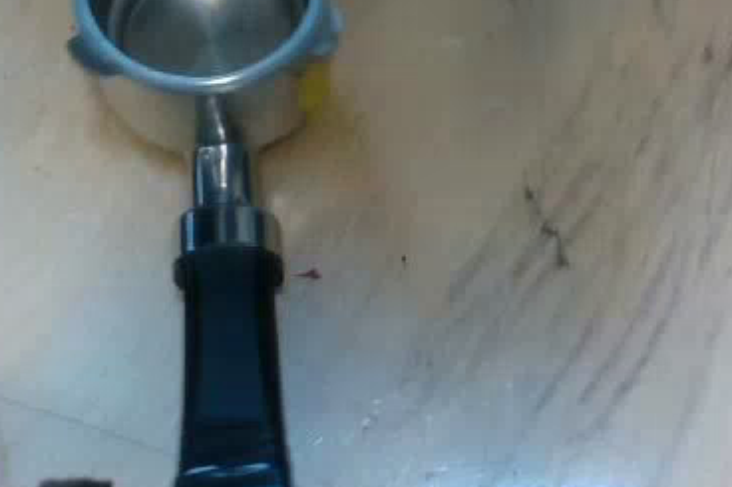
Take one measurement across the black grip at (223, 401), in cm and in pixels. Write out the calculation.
Physical size ≈ 2.2 cm
Endpoints: (185, 401), (281, 401)
Size in the image = 281 - 185 = 96 px
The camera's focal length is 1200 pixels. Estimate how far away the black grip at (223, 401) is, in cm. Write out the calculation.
Distance from the camera = focal length × physical size / size in the image = 1200 × 2.2 / 96 = 27.5 cm
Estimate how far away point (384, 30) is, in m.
0.33
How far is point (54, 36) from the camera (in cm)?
32.7
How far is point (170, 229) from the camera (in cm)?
31.1
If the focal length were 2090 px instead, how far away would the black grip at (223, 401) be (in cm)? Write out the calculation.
Distance from the camera = focal length × physical size / size in the image = 2090 × 2.2 / 96 = 47.9 cm
